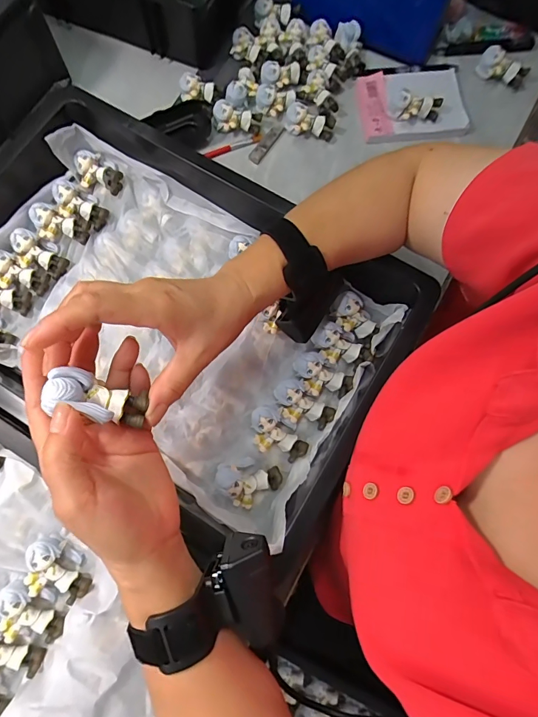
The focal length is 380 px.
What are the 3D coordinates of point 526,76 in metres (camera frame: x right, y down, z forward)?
(0.323, -0.354, 0.520)

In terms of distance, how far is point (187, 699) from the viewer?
0.206 metres

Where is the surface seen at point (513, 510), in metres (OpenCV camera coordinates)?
(0.136, 0.086, 0.214)

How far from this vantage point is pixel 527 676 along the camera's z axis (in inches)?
6.18

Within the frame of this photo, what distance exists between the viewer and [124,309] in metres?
0.225

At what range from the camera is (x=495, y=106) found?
0.504 m

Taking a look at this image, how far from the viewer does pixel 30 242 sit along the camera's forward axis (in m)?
0.403

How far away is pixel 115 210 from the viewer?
44.6 cm

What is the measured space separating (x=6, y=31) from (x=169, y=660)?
1.988ft

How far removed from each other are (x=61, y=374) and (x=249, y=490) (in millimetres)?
200

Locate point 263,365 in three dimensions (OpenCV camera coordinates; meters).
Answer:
(-0.007, 0.009, 0.408)

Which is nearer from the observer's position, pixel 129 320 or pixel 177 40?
pixel 129 320

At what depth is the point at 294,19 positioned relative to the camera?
48.9cm

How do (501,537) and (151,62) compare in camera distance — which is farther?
(151,62)

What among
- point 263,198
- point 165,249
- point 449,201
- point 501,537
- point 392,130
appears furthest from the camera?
point 392,130

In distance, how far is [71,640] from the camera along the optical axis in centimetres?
28.5

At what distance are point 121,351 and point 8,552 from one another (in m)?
0.232

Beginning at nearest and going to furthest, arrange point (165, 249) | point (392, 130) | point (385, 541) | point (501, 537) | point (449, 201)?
point (501, 537)
point (385, 541)
point (449, 201)
point (165, 249)
point (392, 130)

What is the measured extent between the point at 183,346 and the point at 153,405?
1.73 inches

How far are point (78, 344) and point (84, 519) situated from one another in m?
0.112

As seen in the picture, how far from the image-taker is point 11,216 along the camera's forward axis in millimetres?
403

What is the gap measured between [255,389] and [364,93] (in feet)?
1.338

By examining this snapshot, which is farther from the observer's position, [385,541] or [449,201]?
[449,201]
